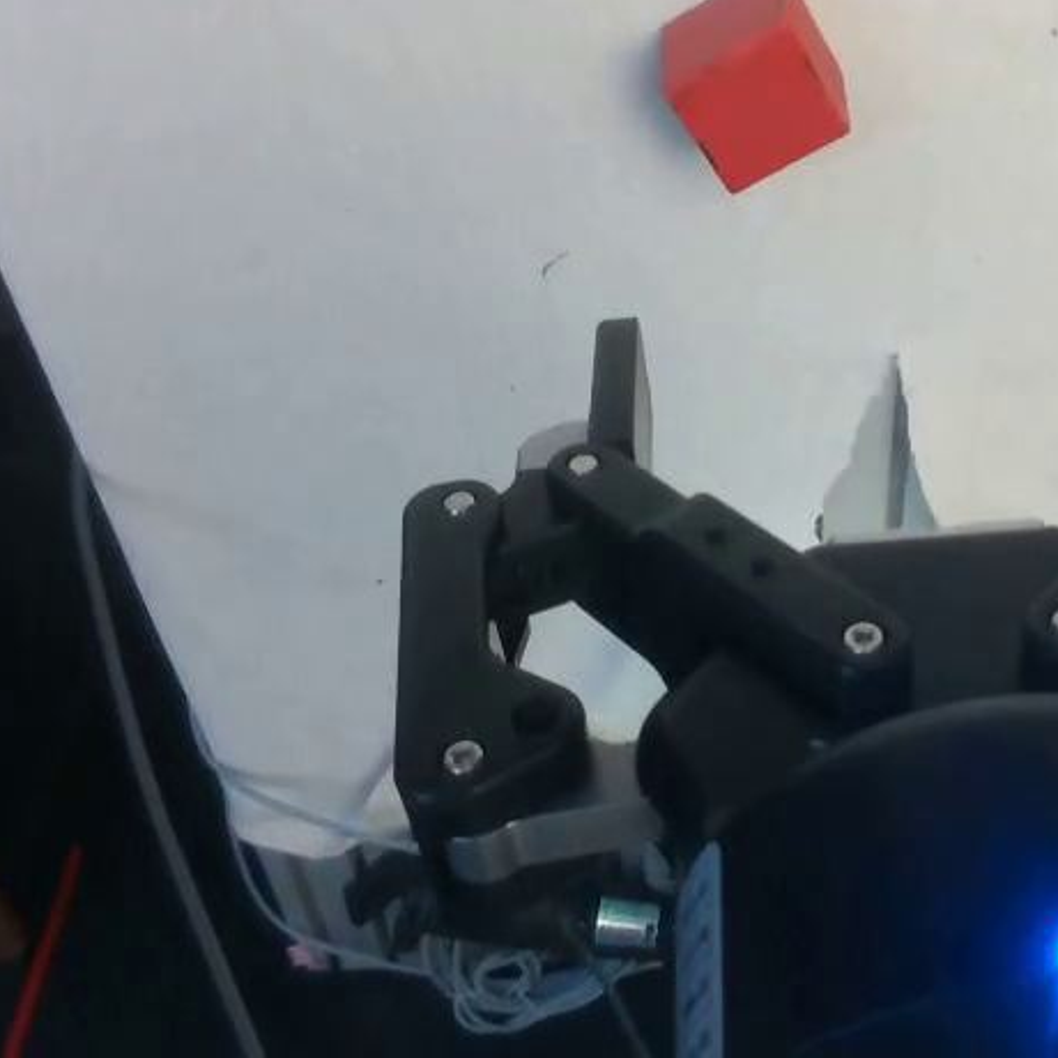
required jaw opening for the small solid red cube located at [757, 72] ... 5.8 cm
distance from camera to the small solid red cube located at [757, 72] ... 47.0 cm
